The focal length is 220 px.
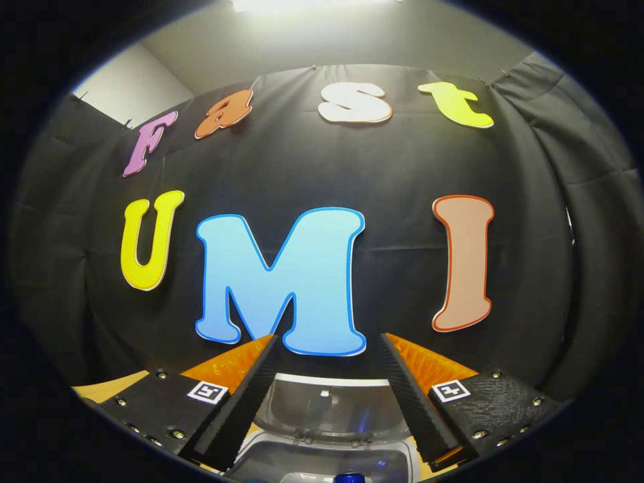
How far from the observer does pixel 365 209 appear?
35.7 cm

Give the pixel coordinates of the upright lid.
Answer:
[330, 406]

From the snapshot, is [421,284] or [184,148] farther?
[184,148]

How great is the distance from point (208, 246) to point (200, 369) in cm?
35.9

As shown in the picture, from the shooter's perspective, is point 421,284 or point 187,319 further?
point 187,319

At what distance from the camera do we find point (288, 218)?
376 millimetres

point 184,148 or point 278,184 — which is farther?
point 184,148

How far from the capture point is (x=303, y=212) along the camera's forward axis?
0.373 meters

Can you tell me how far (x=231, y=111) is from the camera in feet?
1.606

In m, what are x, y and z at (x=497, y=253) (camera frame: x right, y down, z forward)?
(0.345, 0.022, 0.316)

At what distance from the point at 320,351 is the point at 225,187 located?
0.419 meters

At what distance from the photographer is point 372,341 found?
0.320 meters

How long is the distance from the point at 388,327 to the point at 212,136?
676 millimetres

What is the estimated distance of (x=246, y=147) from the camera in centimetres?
44.2

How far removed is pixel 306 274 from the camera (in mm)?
344

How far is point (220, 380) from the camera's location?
0.245ft

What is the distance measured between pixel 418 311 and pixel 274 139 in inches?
19.59

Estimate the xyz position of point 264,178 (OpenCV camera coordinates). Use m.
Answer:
(-0.117, -0.145, 0.408)
